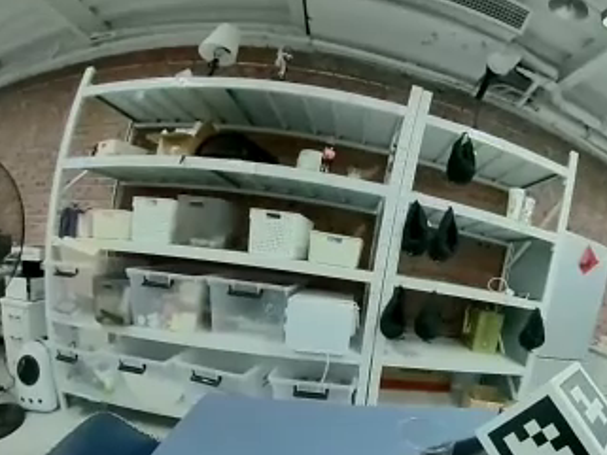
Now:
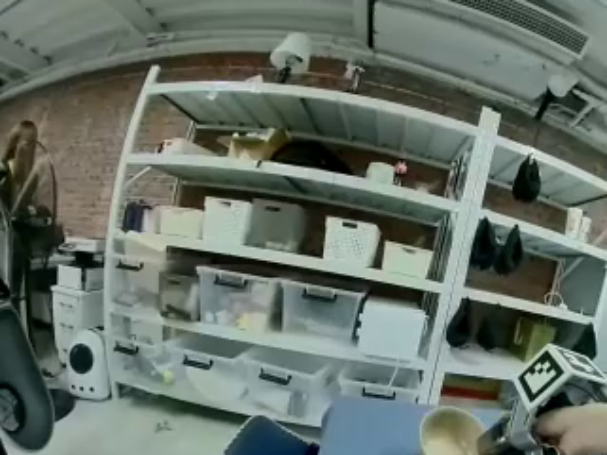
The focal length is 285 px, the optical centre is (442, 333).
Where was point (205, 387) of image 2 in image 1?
[143, 393]
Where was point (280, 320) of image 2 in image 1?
[209, 319]
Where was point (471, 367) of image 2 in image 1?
[411, 358]
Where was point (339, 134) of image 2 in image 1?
[273, 124]
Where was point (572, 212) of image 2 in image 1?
[513, 193]
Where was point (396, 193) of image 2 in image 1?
[325, 180]
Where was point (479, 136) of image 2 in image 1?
[407, 116]
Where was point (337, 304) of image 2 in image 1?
[265, 300]
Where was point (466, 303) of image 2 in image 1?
[399, 291]
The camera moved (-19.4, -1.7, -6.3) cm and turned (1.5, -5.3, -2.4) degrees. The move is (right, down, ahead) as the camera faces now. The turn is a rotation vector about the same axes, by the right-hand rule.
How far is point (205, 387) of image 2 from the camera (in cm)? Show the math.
In image 1: (143, 393)
Lens distortion: too large to triangulate
Estimated depth: about 124.0 cm
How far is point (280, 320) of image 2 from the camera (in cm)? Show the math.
In image 1: (209, 319)
Lens distortion: too large to triangulate
Estimated depth: about 141.1 cm
